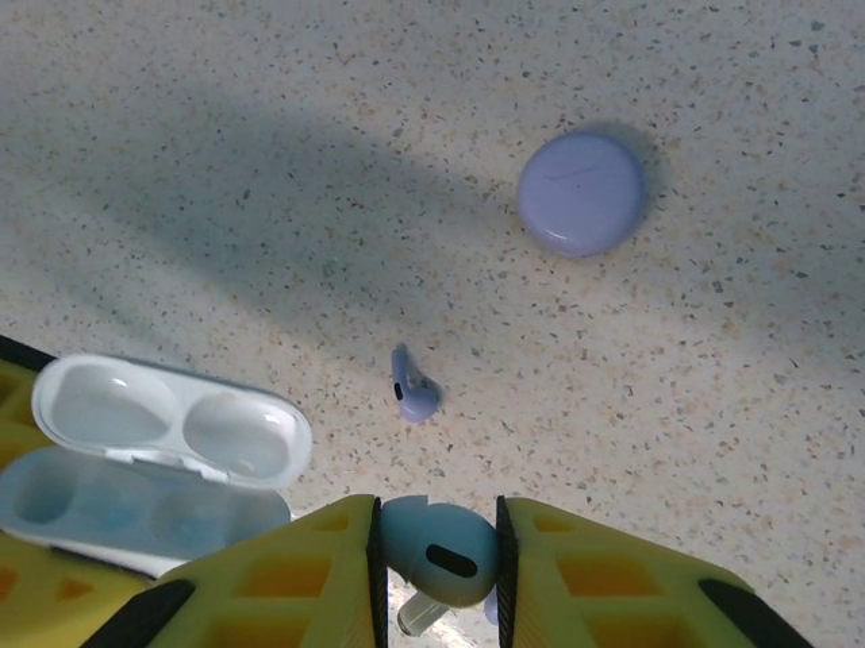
> In a copy of this image mirrored top-to-bottom, is the earbud at pixel <419, 398> to the left or right of the round purple disc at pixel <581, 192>?
left
> Suppose you tipped the photo onto its side so its top edge faced right. Which of the round purple disc or the earbud at pixel <419, 398> would sit nearer the right edge?
the round purple disc
> A person facing toward the camera: which side of the earbud at pixel <419, 398> is the round purple disc on for them, left or right?
left
> If the photo is revealed on screen with an upward wipe, which of the earbud at pixel <419, 398> or the round purple disc shows up first?
the earbud
